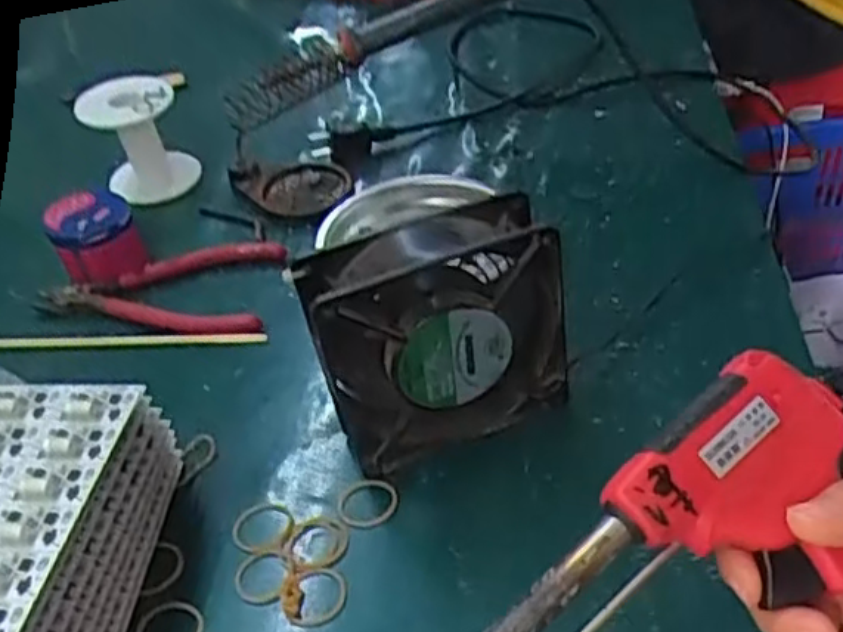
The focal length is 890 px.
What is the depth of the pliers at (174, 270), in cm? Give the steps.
Opposite edges: (39, 305), (286, 250)
Actual size parallel to the image plane ~ 16.4 cm
Apparent size = sqrt((286 - 39)**2 + (305 - 250)**2) = 253 px
Depth = focal length * actual size / apparent size = 890 * 16.4 / 253 = 57.7 cm
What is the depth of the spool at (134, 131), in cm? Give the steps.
Opposite edges: (116, 77), (162, 204)
Actual size parallel to the image plane ~ 9.8 cm
Apparent size = sqrt((162 - 116)**2 + (204 - 77)**2) = 135 px
Depth = focal length * actual size / apparent size = 890 * 9.8 / 135 = 64.6 cm
